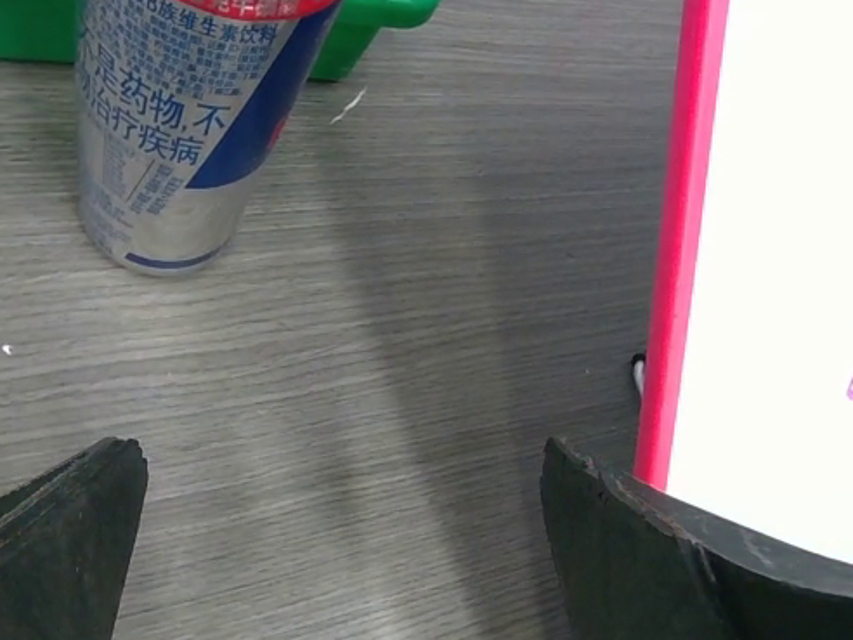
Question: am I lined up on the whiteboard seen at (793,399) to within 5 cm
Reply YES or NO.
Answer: NO

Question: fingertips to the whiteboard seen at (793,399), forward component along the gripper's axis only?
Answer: Approximately 0.021 m.

